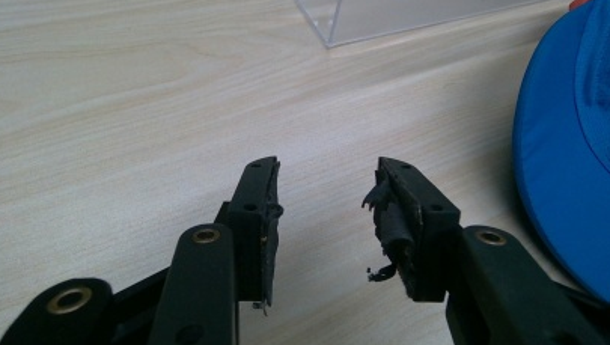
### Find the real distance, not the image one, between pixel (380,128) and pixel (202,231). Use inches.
Approximately 4.8 inches.

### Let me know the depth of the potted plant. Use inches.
Not found.

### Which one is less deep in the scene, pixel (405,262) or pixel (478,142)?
Pixel (405,262).

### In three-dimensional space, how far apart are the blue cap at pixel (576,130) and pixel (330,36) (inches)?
Approximately 5.3 inches.

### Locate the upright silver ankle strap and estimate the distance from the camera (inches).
Upright silver ankle strap not visible.

